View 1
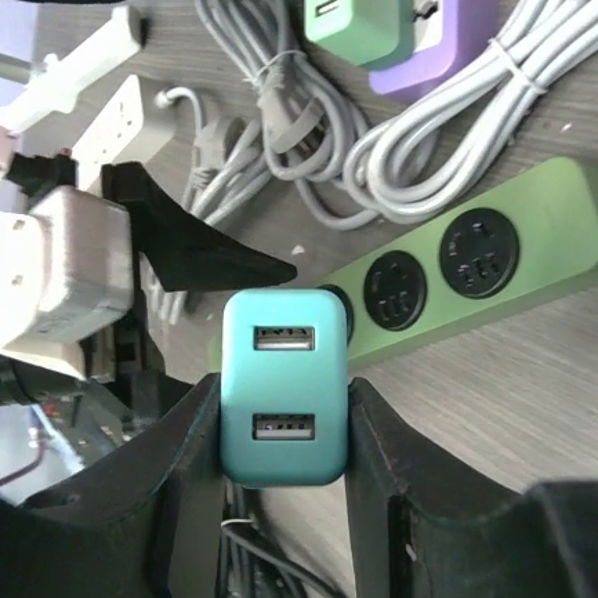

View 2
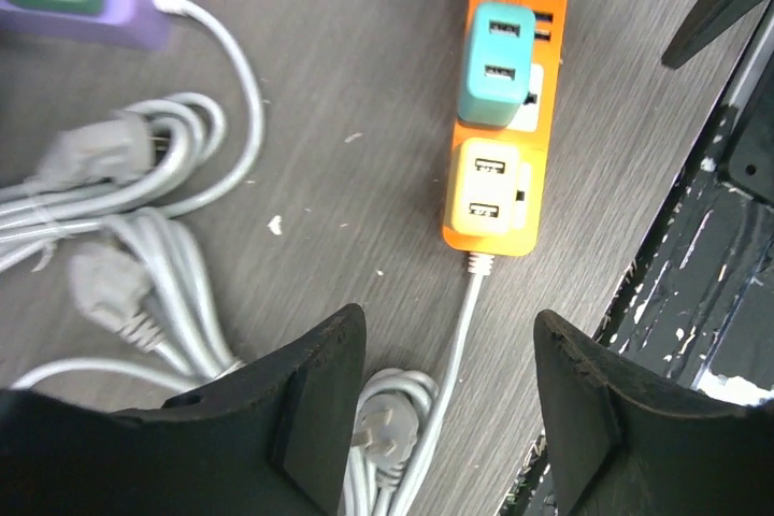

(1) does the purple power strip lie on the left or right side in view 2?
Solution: left
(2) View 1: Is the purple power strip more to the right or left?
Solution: right
